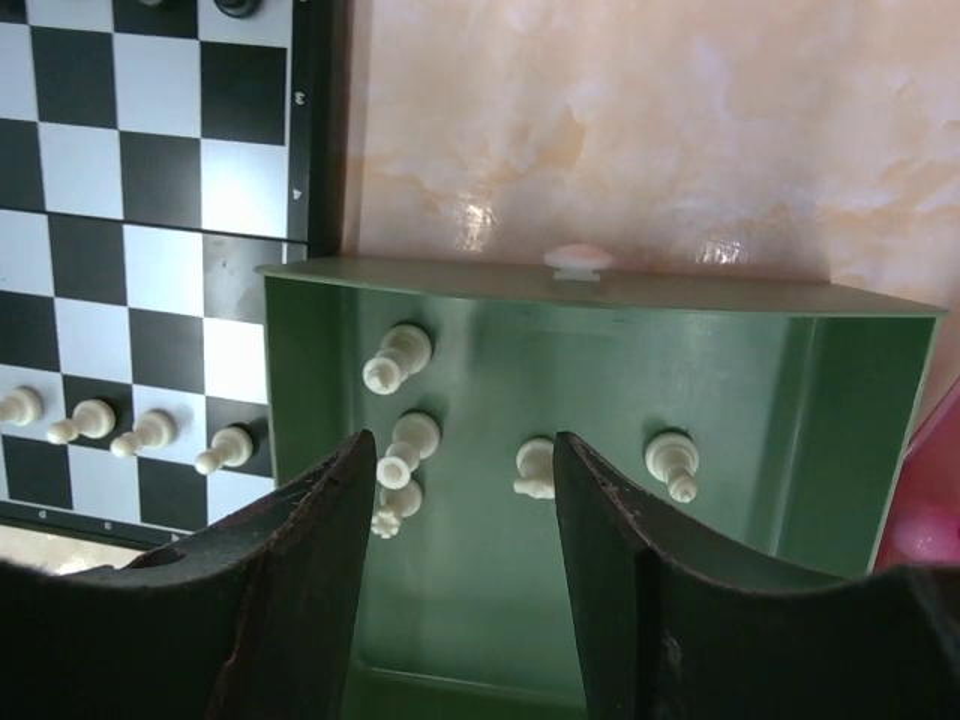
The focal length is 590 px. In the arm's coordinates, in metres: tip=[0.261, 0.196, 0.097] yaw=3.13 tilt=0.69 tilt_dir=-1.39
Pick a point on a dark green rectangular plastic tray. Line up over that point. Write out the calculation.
Dark green rectangular plastic tray: pixel (791, 381)
Going straight down, the gripper lands at: (499, 375)
Gap right in the picture ~ 0.108 m
Gap up in the picture ~ 0.002 m
Picture right, in the arm's axes = (cos(yaw), sin(yaw)) = (cos(3.13), sin(3.13)) = (-1.000, 0.012)
Picture up, in the arm's axes = (-sin(yaw), cos(yaw)) = (-0.012, -1.000)
Move = gap right * picture right + gap up * picture up = 0.108 * (-1.000, 0.012) + 0.002 * (-0.012, -1.000) = (-0.108, -0.001) m
Goal = tip + move = (0.261, 0.196) + (-0.108, -0.001) = (0.153, 0.195) m
Distance to move = sqrt((-0.108)**2 + (-0.001)**2) = 0.108 m
Lined up already (within 0.02 m)? 0.108 >= 0.02, so no
